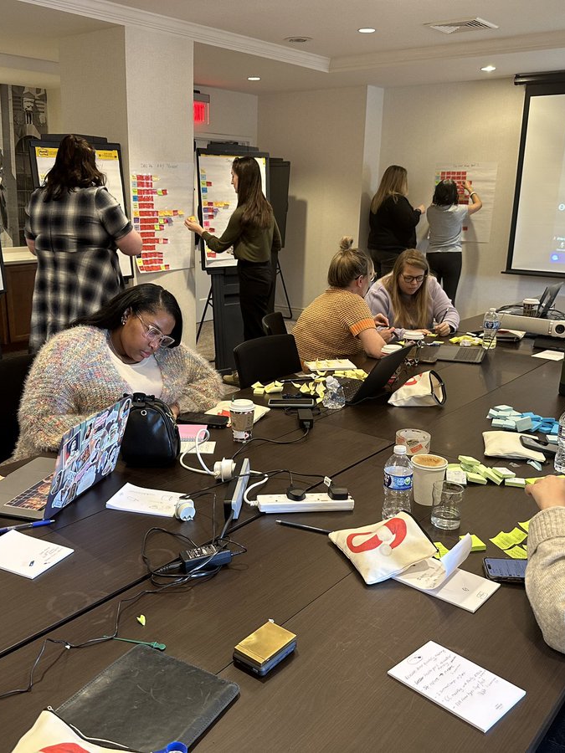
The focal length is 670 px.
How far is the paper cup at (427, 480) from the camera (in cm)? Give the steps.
Edge pixels: (429, 453), (429, 506)
Actual size ≈ 13.5 cm
Size in the image = 506 − 453 = 53 px
Depth = focal length × actual size ÷ size in the image = 670 × 13.5 ÷ 53 = 170.7 cm
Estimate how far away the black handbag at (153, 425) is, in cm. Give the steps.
Edge pixels: (150, 395), (150, 467)
Actual size ≈ 20.5 cm
Size in the image = 467 − 395 = 72 px
Depth = focal length × actual size ÷ size in the image = 670 × 20.5 ÷ 72 = 190.8 cm
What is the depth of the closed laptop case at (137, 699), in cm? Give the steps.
Edge pixels: (56, 713), (239, 689)
Actual size ≈ 28.8 cm
Size in the image = √((239 − 56)² + (713 − 689)²) = 185 px
Depth = focal length × actual size ÷ size in the image = 670 × 28.8 ÷ 185 = 104.3 cm
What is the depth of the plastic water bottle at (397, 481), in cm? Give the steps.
Edge pixels: (399, 444), (396, 514)
Actual size ≈ 17.3 cm
Size in the image = √((399 − 396)² + (514 − 444)²) = 70 px
Depth = focal length × actual size ÷ size in the image = 670 × 17.3 ÷ 70 = 165.6 cm
